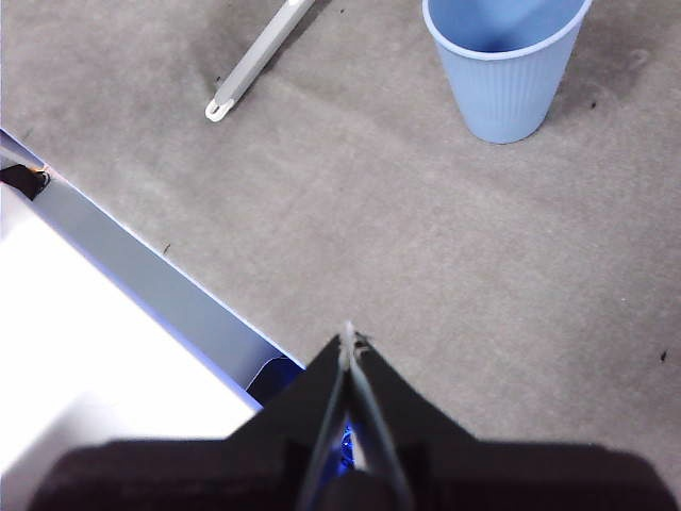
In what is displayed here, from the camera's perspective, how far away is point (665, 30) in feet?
1.054

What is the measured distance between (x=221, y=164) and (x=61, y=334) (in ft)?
0.620

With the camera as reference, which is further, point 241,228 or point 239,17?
point 239,17

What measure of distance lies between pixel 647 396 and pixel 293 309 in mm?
221

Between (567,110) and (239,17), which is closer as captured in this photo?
(567,110)

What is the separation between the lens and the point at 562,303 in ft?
0.958

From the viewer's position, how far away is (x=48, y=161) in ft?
1.474

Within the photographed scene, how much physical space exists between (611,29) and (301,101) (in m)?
0.229

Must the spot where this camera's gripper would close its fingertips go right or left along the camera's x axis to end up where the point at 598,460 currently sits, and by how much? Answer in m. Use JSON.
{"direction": "right", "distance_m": 0.029}

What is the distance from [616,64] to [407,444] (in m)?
0.341

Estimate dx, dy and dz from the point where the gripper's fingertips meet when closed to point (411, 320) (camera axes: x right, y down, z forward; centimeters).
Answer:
(4.1, 1.8, 18.1)

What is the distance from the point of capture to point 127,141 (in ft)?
1.410

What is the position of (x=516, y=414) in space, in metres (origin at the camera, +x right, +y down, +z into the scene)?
(0.098, 0.094, 0.282)

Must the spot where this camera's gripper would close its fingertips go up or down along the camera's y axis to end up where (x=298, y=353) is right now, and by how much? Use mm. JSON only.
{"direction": "down", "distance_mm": 43}

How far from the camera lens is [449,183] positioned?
334mm

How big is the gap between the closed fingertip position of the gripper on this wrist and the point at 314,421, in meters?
0.049

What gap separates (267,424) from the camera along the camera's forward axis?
8.4 cm

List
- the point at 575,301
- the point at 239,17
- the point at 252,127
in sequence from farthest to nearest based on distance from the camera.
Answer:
the point at 239,17
the point at 252,127
the point at 575,301

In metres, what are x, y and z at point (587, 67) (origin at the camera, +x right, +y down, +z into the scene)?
(0.163, -0.128, 0.330)

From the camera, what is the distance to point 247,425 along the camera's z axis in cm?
8.4

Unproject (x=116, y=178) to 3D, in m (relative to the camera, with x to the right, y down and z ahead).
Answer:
(-0.203, -0.066, 0.420)

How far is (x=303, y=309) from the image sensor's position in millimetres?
338

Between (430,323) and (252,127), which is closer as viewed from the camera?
(430,323)

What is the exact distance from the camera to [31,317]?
0.403 m

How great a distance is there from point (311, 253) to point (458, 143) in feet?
0.431

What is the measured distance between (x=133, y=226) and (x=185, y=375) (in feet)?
0.447

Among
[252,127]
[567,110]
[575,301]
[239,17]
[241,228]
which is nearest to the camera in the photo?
[575,301]
